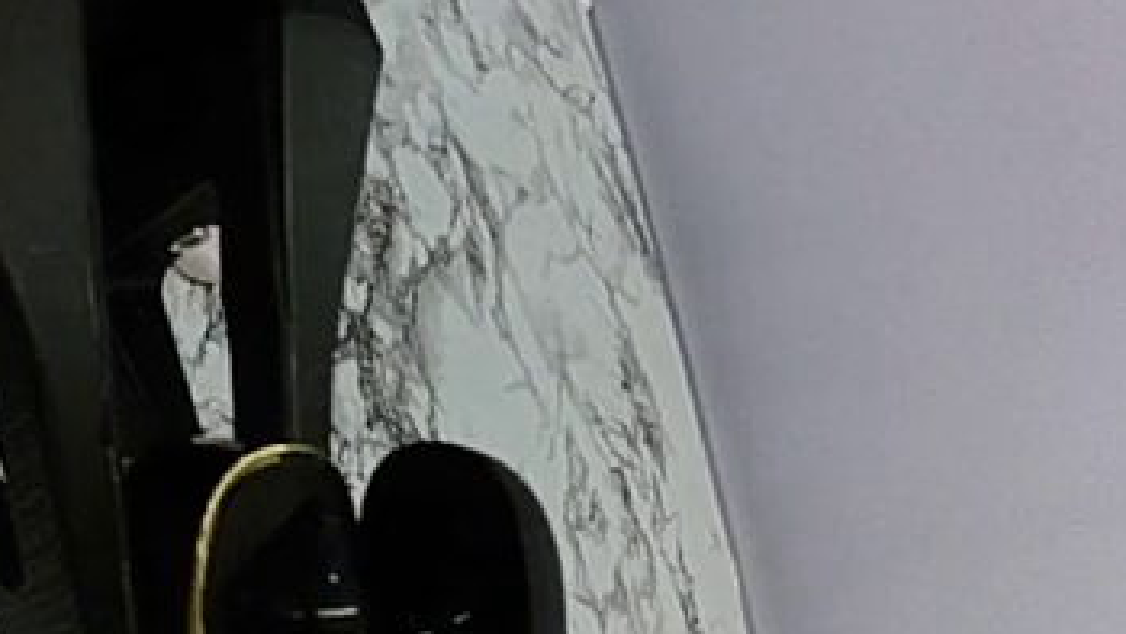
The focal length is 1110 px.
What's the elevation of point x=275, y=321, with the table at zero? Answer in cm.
Approx. 27 cm.
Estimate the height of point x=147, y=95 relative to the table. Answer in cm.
Approx. 26 cm.
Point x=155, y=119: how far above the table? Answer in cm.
Approx. 26 cm.
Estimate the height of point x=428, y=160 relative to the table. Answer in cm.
Approx. 0 cm.
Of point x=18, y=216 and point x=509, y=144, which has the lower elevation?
Point x=509, y=144.
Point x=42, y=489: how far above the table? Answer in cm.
Approx. 26 cm.
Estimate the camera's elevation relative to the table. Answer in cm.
Approx. 36 cm.
